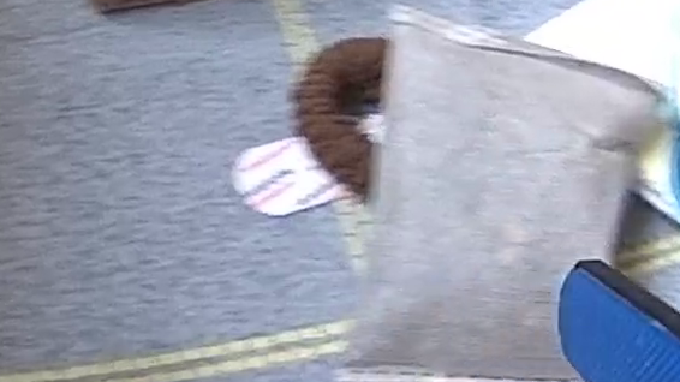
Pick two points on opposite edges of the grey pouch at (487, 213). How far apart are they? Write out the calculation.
Physical span ≈ 5.4 cm
Edge pixels: (373, 198), (619, 232)
Span in the image = √((619 − 373)² + (232 − 198)²) = 248 px
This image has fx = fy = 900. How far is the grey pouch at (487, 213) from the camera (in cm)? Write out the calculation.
Depth = focal length × physical span ÷ span in the image = 900 × 5.4 ÷ 248 = 19.6 cm
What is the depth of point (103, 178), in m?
0.222
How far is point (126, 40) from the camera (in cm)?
25.3
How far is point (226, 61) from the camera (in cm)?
24.8
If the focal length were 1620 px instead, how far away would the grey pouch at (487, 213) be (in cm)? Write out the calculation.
Depth = focal length × physical span ÷ span in the image = 1620 × 5.4 ÷ 248 = 35.3 cm
